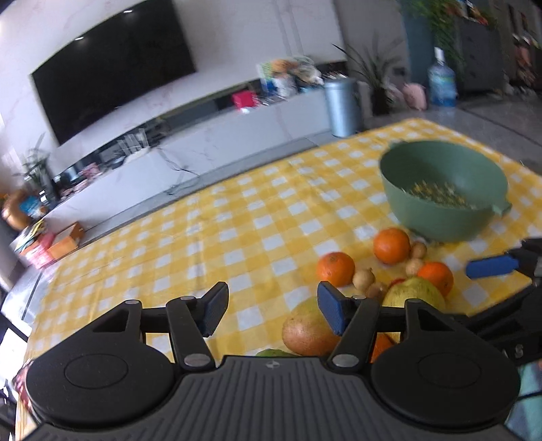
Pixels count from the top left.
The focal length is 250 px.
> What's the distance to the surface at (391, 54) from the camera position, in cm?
177
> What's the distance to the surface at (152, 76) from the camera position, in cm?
136
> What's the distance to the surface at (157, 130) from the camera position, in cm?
167
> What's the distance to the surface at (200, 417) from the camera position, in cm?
4
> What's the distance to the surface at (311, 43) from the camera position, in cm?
160
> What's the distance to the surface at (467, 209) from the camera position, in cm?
21
